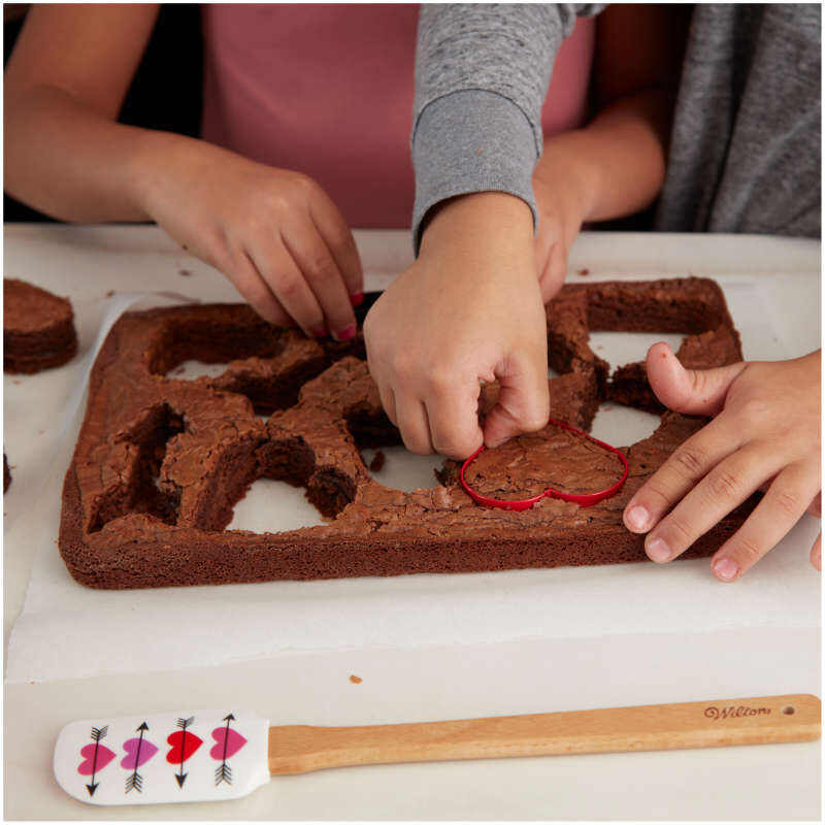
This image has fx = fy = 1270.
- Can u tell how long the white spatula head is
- 3.3 in
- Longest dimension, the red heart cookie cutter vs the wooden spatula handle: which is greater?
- the wooden spatula handle
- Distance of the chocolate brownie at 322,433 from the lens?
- 23.9 in
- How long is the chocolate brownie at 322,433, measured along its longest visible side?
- 11.9 in
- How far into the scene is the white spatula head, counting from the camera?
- 19.9 in
